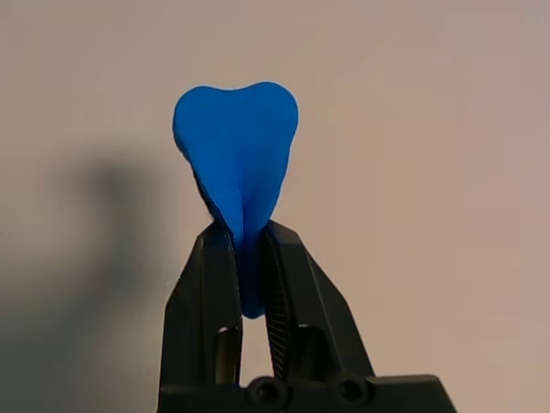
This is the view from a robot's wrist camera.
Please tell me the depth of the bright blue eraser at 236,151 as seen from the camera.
About 12.0 cm
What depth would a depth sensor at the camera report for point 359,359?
About 8.2 cm
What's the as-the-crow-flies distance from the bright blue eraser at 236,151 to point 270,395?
About 7.1 cm
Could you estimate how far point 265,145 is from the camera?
About 12.2 cm
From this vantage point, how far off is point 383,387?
About 6.8 cm
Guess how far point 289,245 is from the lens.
About 11.2 cm
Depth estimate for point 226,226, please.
About 12.0 cm
